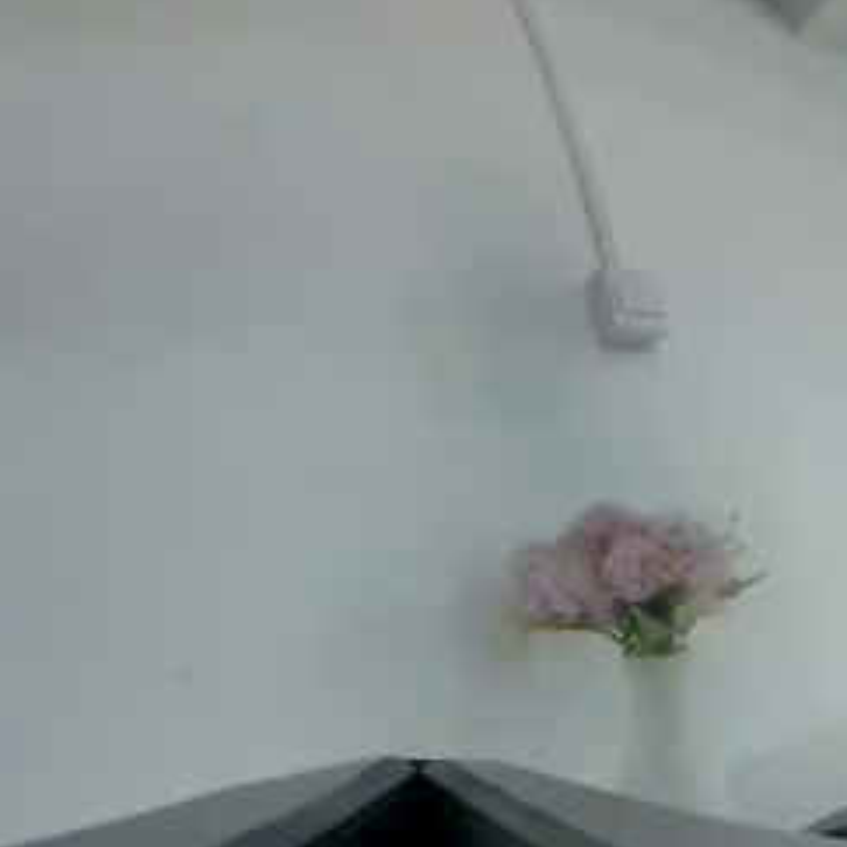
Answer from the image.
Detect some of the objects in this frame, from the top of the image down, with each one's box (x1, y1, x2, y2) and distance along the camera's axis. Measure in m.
white electrical box: [588, 270, 672, 346]; 0.582 m
pink flower bouquet: [511, 504, 763, 658]; 0.347 m

